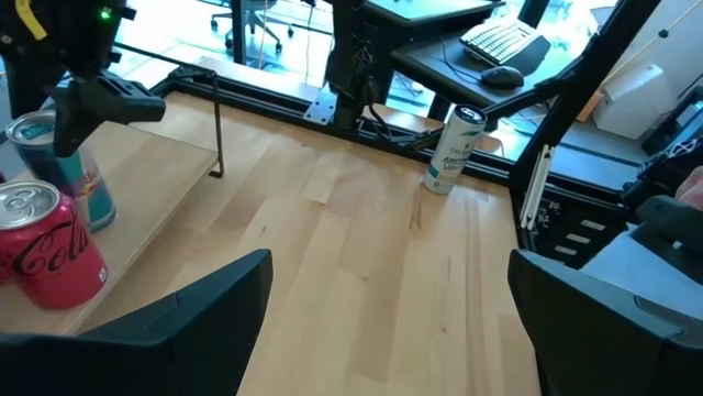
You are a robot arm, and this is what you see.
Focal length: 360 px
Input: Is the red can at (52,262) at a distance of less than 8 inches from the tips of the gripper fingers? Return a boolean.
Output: False
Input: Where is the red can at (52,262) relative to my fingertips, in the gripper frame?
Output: 10.5 inches to the left, 3.7 inches down, 6.5 inches forward
